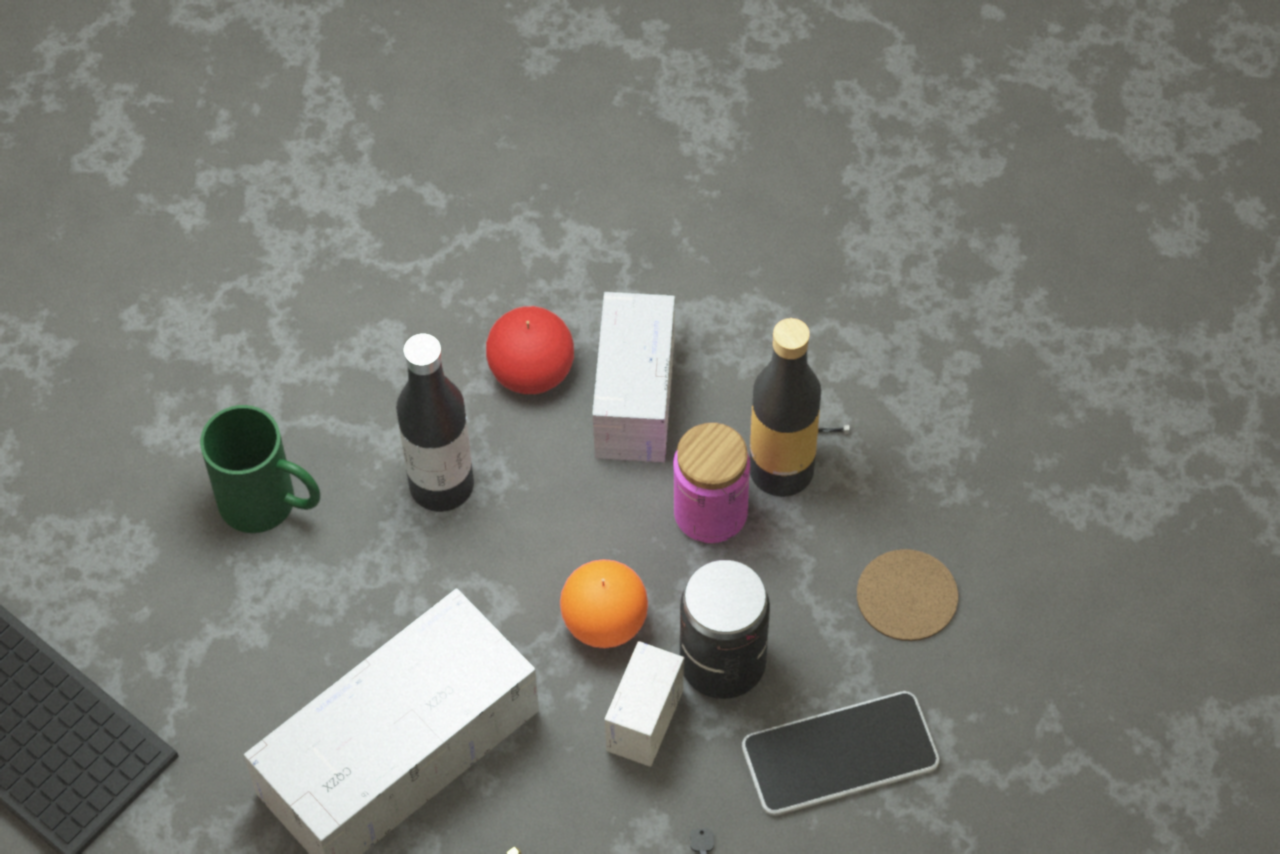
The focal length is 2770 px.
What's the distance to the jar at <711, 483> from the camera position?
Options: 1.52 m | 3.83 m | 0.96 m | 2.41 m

2.41 m

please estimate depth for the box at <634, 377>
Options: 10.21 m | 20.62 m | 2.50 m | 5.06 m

2.50 m

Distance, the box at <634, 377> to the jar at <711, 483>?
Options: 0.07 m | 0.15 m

0.15 m

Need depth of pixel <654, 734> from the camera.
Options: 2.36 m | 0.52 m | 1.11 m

2.36 m

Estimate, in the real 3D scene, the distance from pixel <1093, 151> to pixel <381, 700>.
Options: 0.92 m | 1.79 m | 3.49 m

0.92 m

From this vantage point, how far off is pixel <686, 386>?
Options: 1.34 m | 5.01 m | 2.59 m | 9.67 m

2.59 m

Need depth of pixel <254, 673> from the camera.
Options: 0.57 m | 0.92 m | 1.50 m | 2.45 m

2.45 m

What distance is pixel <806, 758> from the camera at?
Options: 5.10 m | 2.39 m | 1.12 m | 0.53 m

2.39 m

